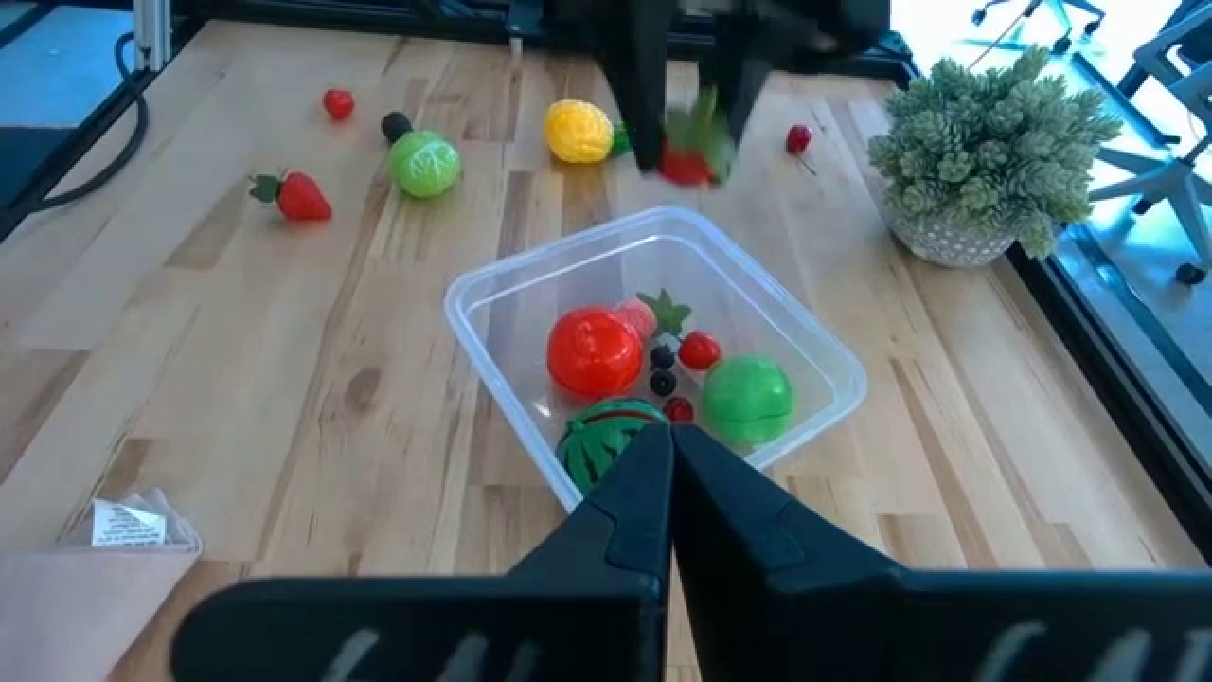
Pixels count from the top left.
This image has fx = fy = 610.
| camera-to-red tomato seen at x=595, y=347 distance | 32.7cm |
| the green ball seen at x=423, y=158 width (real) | 5.1cm |
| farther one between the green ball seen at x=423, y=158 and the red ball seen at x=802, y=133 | the red ball |
